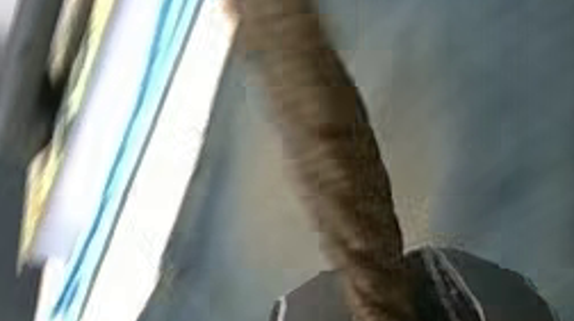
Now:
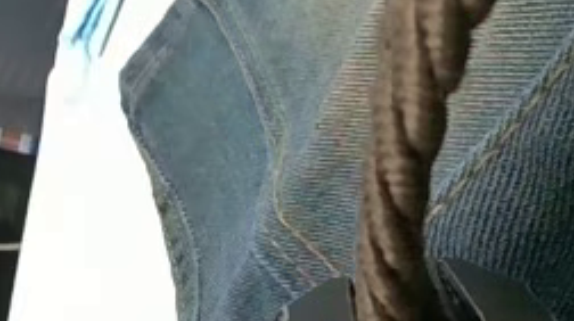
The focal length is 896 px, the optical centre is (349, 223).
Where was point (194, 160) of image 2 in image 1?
out of view
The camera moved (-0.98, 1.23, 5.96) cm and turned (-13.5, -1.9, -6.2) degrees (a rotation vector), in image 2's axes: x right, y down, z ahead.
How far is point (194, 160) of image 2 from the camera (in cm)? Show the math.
Same point in image 1: out of view, so can't triangulate
Estimated depth ≈ 30.1 cm
